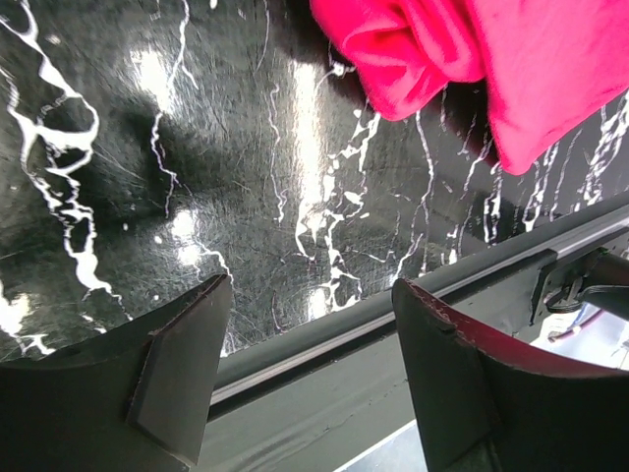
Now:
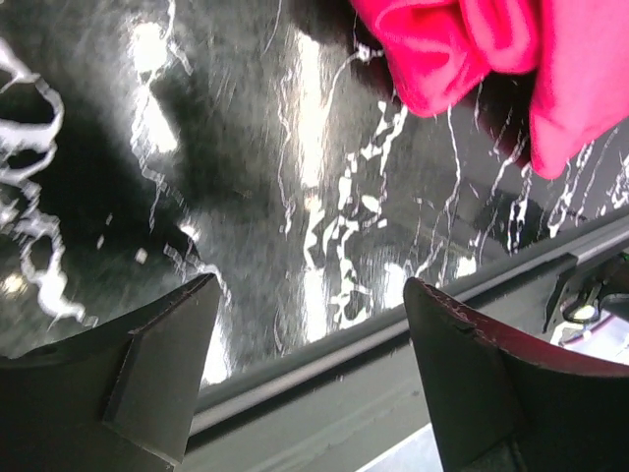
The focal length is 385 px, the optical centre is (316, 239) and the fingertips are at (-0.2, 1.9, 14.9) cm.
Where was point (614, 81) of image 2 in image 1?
[569, 88]
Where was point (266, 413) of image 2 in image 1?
[268, 392]
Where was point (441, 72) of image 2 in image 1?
[401, 82]
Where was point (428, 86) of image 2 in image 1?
[392, 95]
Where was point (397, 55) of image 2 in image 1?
[363, 70]
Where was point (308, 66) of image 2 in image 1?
[292, 81]
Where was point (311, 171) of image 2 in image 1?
[298, 169]
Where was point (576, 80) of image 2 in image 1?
[520, 86]
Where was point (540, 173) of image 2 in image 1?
[508, 170]
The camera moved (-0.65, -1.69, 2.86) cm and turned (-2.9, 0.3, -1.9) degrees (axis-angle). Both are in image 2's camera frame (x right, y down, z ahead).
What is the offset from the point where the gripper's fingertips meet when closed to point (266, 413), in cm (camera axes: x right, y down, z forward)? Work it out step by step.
Match in image 1: (268, 392)
Lens distortion: small
With the camera's turn undone = (268, 392) rotated by (2.9, -0.3, 1.9) degrees = (262, 368)
Parallax in y = 368 - 413 = -45 px
Pixels from centre = 368 - 239 = 129 px
Depth = (focal length · move down - pixels from centre · move ahead) / parallax = (385 · (-1.69) - 129 · 2.86) / (-45) = (-650.65 - 368.94) / (-45) = -1019.59 / (-45) = 22.7 cm
Right of the camera = (x - centre x) · depth / focal length = (266 - 316) · 22.7 / 385 = -2.9 cm
Down from the camera = (y - centre y) · depth / focal length = (413 - 239) · 22.7 / 385 = 10.3 cm
From the fingertips = (right, down, depth) - fingertips = (-2.9, 10.3, 22.7) - (-0.2, 1.9, 14.9) = (-2.7, 8.4, 7.8) cm
If I closed now, would that point be between the fingertips? no
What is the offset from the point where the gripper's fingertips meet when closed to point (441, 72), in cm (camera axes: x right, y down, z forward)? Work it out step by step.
Match in image 1: (401, 82)
Lens distortion: small
With the camera's turn undone = (401, 82) rotated by (2.9, -0.3, 1.9) degrees = (406, 62)
Parallax in x = 406 - 441 = -35 px
Pixels from centre = 406 - 316 = 90 px
Depth = (focal length · move right - pixels from centre · move ahead) / parallax = (385 · (-0.65) - 90 · 2.86) / (-35) = (-250.25 - 257.4) / (-35) = -507.65 / (-35) = 14.5 cm
Right of the camera = (x - centre x) · depth / focal length = (441 - 316) · 14.5 / 385 = 4.7 cm
Down from the camera = (y - centre y) · depth / focal length = (72 - 239) · 14.5 / 385 = -6.3 cm
From the fingertips = (right, down, depth) - fingertips = (4.7, -6.3, 14.5) - (-0.2, 1.9, 14.9) = (4.9, -8.2, -0.4) cm
If I closed now, would that point be between the fingertips? no
